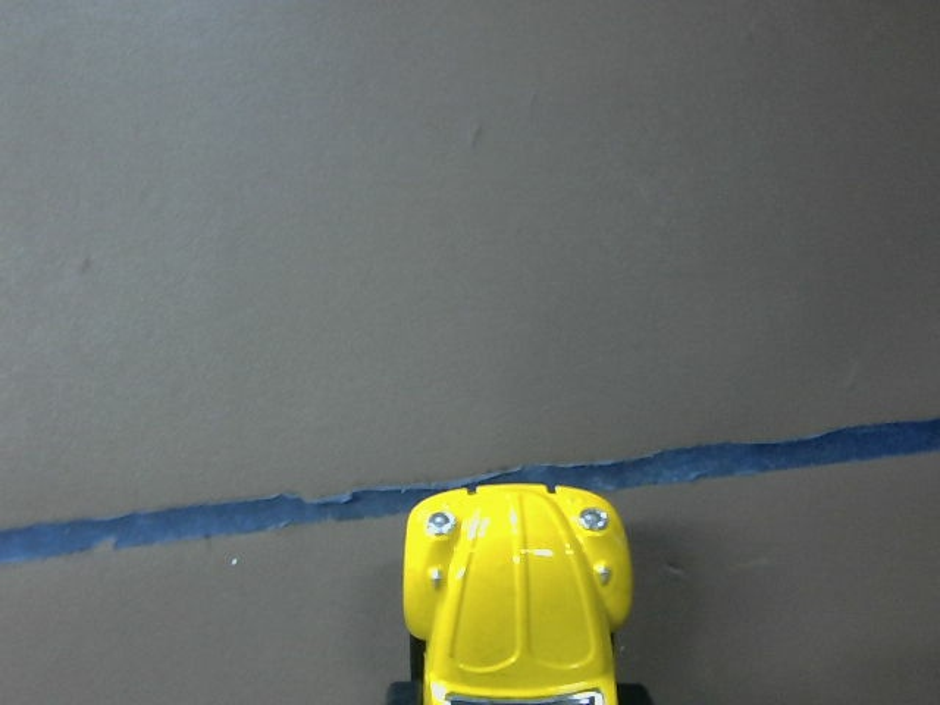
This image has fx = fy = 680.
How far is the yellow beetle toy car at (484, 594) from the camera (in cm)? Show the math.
Physical size ≈ 4.8 cm
Edge pixels: (403, 594), (630, 594)
Apparent size = 630 − 403 = 227 px
Distance from the camera = focal length × physical size ÷ apparent size = 680 × 4.8 ÷ 227 = 14.4 cm
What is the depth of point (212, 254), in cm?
20.6
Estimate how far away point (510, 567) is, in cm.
13.8
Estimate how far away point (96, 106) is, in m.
0.212
